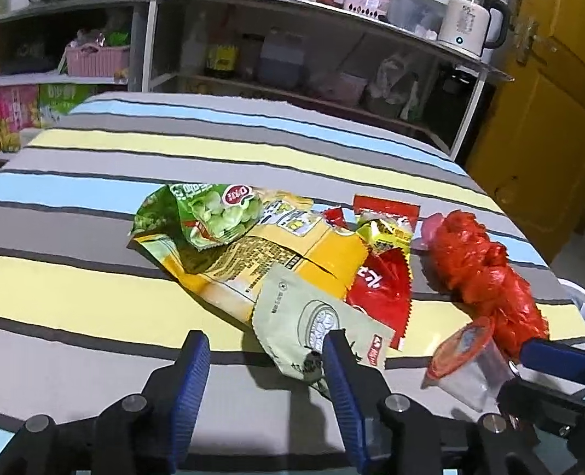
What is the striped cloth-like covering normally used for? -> It is normally used to cover and protect a tabletop.
From the viewpoint of this shot, is the striped desk @ (65,285) under 2.9 in away? -> no
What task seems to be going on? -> The gripper seems to be reaching for one of the crumpled wrappers to pick it up from the table.
By how much does the camera's distance to pixel (537,115) exceed its distance to pixel (229,318)? -> 30.9 in
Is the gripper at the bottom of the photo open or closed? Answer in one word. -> Open
Estimate the camera's range to pixel (273,132). -> 15.5 in
I want the one farther from the camera, pixel (415,84) or pixel (75,23). -> pixel (415,84)
